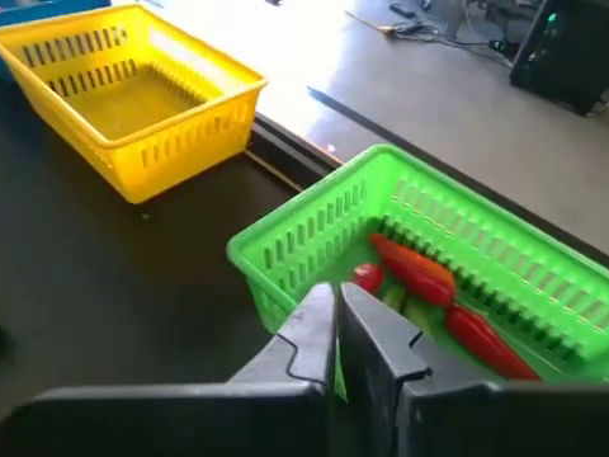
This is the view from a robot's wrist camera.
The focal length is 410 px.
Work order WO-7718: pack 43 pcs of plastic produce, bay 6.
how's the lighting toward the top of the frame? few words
Bright, overexposed glare
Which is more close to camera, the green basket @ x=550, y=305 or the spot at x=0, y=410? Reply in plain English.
In this photo, of the green basket @ x=550, y=305 and the spot at x=0, y=410, the one closer to the camera is the spot at x=0, y=410.
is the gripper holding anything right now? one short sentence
No, there's nothing visible held between the fingers.
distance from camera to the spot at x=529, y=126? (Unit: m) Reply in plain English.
The scene depth at the spot at x=529, y=126 is 2.06 m.
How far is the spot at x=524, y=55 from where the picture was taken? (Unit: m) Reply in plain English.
The range from the camera to the spot at x=524, y=55 is 2.27 m.
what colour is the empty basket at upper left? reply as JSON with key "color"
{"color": "yellow"}
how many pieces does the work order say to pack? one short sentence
The work order says to pack 43 pcs.
